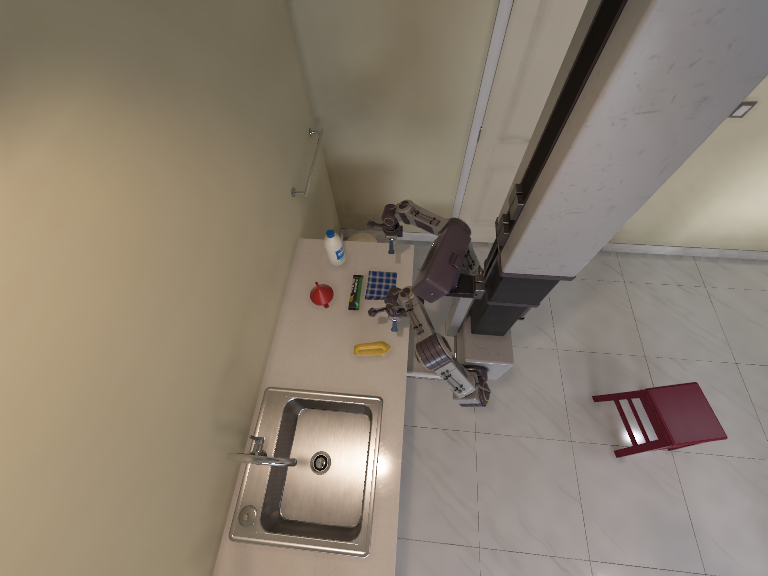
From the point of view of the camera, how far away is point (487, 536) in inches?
74.51

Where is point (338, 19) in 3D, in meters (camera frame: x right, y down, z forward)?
(-0.203, -1.196, 1.479)

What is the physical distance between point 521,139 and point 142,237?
1951mm

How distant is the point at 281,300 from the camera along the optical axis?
63.06 inches

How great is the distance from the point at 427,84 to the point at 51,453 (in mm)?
1912

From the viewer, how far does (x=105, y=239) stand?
2.156ft

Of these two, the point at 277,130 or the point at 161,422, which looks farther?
the point at 277,130

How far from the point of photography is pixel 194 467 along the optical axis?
0.997m

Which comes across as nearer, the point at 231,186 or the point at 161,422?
the point at 161,422

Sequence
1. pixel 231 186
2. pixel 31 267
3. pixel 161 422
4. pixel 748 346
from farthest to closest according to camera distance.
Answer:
pixel 748 346 → pixel 231 186 → pixel 161 422 → pixel 31 267

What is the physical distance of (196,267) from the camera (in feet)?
3.098

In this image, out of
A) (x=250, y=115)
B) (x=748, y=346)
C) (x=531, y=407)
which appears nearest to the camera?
(x=250, y=115)

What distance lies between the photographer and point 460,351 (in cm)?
112.5

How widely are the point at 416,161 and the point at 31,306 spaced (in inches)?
77.40

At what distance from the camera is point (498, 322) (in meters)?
0.985

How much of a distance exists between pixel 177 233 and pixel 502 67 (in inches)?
63.50

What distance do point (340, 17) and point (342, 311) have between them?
1315 mm

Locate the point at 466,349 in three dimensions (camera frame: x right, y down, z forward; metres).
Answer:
(0.264, 0.197, 1.064)

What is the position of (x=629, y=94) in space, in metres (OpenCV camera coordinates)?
(0.265, -0.209, 0.358)

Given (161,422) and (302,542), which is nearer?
(161,422)

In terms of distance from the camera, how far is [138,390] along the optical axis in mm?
765

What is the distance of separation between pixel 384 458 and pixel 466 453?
1.034m

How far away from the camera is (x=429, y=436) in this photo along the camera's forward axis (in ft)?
7.035
